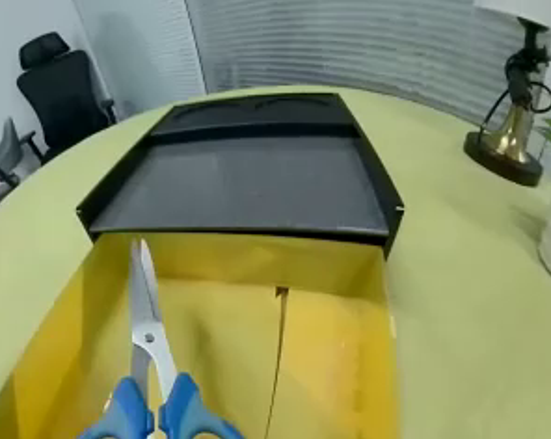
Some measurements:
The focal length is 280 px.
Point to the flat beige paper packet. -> not found
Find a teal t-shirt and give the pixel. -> teal t-shirt not found
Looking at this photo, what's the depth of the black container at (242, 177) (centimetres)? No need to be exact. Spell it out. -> twenty-two centimetres
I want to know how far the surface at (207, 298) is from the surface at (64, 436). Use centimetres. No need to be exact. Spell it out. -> fourteen centimetres
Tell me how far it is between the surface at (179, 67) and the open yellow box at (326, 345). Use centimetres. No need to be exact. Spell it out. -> one hundred thirty-four centimetres
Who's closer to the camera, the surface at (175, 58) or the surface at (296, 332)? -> the surface at (296, 332)
